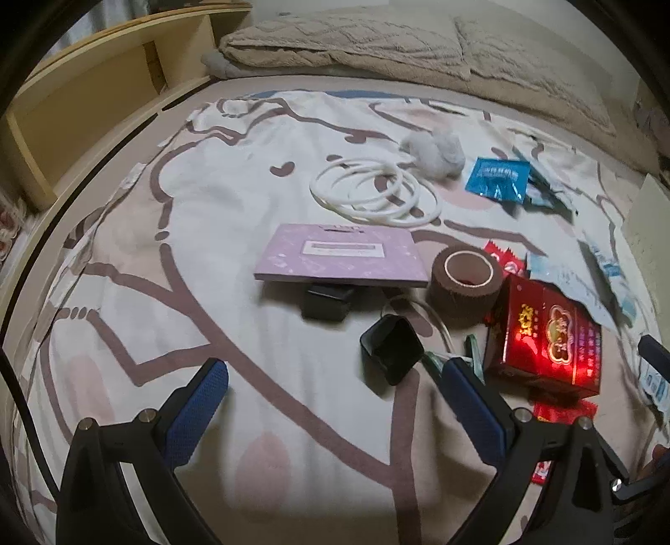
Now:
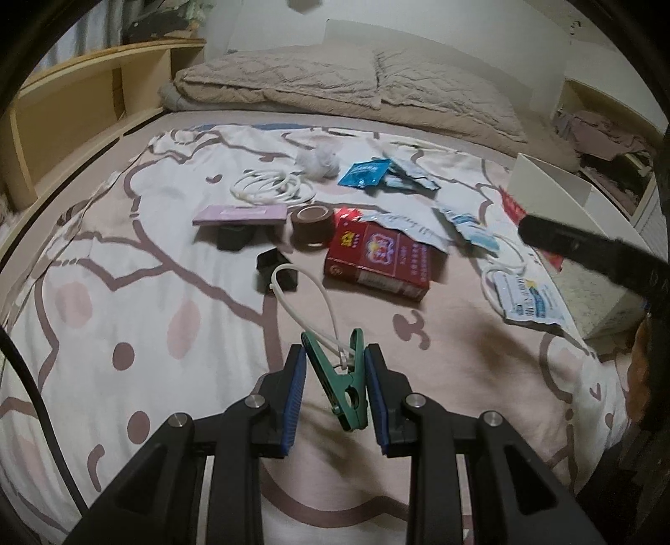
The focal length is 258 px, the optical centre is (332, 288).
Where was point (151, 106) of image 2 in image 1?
[195, 76]
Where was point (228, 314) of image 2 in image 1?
[334, 464]
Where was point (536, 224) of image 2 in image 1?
moved
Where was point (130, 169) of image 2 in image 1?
[159, 157]
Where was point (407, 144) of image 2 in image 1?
[524, 132]
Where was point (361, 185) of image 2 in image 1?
[498, 197]
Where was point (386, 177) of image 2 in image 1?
[526, 188]
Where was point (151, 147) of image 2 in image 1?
[190, 124]
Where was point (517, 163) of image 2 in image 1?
[644, 184]
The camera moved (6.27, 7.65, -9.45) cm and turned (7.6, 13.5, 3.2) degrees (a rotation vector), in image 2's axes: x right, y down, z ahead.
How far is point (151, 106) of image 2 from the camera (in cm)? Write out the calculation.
Same point in image 1: (195, 76)
Lens distortion: too large to triangulate
Depth by eye ≈ 61.6 cm
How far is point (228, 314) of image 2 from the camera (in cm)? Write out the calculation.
Same point in image 1: (334, 464)
Lens distortion: too large to triangulate
Depth by eye ≈ 18.2 cm
